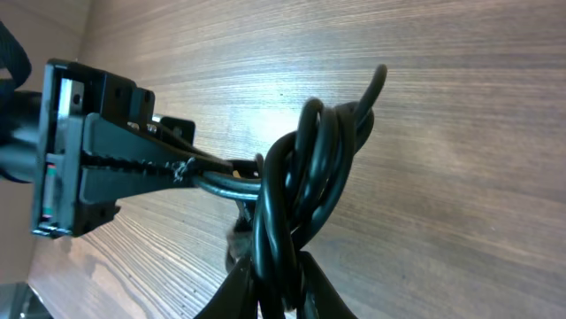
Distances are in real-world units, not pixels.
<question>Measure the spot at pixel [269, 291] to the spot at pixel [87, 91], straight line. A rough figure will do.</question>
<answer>Roughly 0.16 metres</answer>
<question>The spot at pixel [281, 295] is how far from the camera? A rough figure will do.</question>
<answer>Roughly 0.08 metres</answer>
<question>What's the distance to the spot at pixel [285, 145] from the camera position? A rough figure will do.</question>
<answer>Roughly 0.10 metres</answer>
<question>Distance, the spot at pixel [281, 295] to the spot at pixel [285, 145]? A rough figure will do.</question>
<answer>Roughly 0.05 metres</answer>
